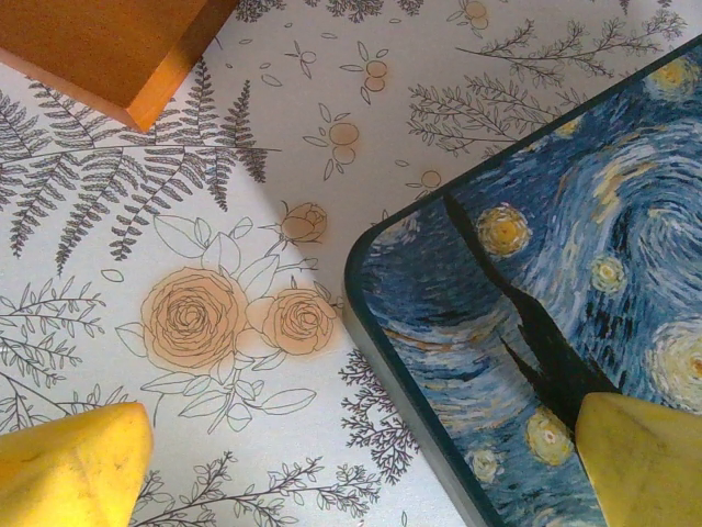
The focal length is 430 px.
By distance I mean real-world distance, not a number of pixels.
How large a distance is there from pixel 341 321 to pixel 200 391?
0.195ft

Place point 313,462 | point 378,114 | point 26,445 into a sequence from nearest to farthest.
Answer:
point 26,445
point 313,462
point 378,114

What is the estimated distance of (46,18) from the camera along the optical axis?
0.565 ft

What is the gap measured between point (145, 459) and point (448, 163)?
0.156m

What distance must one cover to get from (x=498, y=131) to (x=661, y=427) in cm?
15.1

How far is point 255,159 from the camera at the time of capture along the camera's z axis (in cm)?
18.2

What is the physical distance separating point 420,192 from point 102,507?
15.0 centimetres

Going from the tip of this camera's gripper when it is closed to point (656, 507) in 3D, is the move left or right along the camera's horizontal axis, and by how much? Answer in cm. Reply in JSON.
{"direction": "right", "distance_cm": 4.9}

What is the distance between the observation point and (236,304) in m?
0.168

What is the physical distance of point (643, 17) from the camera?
0.708 feet

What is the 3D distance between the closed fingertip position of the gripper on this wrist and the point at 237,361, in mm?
84

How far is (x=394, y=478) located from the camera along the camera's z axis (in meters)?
0.158

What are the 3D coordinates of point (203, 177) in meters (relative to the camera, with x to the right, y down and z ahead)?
(-0.064, -0.036, 0.179)

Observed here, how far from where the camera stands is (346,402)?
0.163 m

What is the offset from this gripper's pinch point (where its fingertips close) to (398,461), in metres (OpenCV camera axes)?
(0.015, 0.039, 0.065)

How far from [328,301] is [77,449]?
0.107m

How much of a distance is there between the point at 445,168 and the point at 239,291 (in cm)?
10.2

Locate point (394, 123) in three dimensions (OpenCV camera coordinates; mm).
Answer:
(18, -63, 191)

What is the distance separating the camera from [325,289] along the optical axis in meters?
0.172

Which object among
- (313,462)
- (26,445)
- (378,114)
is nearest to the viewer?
(26,445)

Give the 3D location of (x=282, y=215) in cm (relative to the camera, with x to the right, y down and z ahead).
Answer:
(-3.0, -2.0, 17.8)

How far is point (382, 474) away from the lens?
15.8cm

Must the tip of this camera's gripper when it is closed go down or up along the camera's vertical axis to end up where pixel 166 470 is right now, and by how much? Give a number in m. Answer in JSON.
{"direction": "down", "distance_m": 0.040}

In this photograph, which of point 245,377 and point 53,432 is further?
point 245,377

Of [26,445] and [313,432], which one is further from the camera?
[313,432]

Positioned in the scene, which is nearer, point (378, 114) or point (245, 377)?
point (245, 377)

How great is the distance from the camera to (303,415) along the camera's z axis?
6.31 inches
